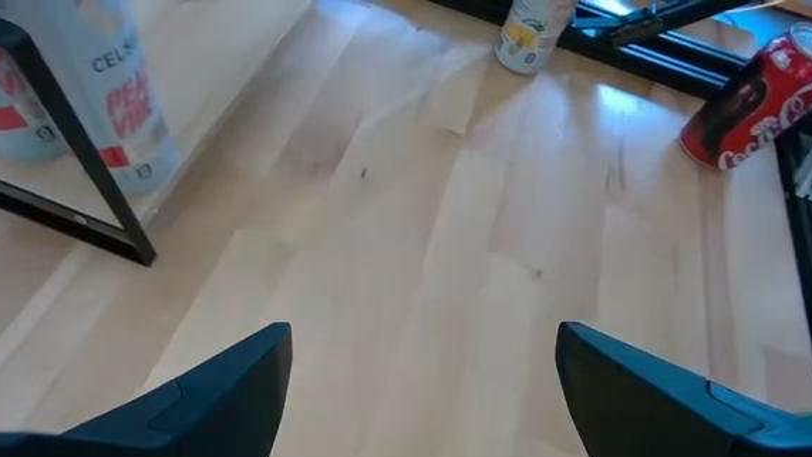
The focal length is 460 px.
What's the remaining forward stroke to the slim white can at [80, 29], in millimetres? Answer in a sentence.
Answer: The fingertips would draw level with the slim white can at [80, 29] after a forward move of 120 millimetres.
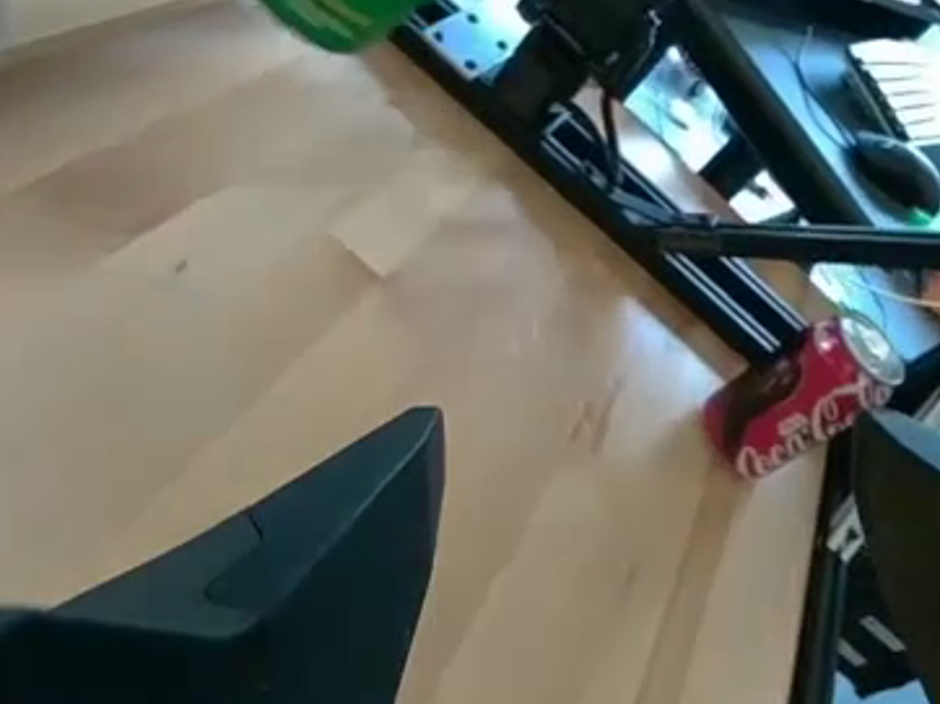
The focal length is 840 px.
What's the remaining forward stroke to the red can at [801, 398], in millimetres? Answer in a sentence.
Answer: The fingertips would draw level with the red can at [801, 398] after a forward move of 361 millimetres.
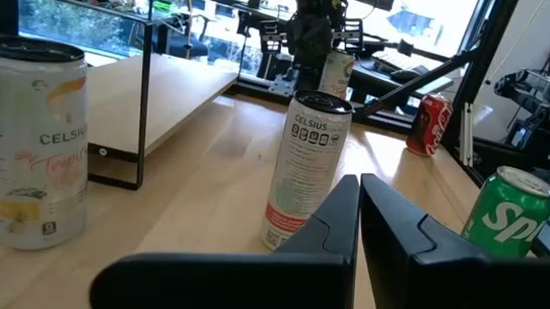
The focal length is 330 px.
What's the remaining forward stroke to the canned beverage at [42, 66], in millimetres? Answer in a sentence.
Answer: The fingertips would draw level with the canned beverage at [42, 66] after a forward move of 113 millimetres.
